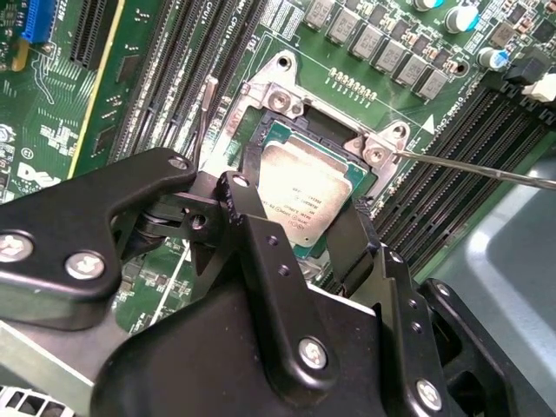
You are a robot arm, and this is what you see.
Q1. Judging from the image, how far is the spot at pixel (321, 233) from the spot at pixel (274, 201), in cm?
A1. 2.6

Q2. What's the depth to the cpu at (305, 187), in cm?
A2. 14.7

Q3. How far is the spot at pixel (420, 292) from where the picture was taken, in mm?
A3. 116

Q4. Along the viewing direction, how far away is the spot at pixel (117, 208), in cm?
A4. 8.0

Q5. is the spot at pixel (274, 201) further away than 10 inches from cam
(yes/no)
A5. no

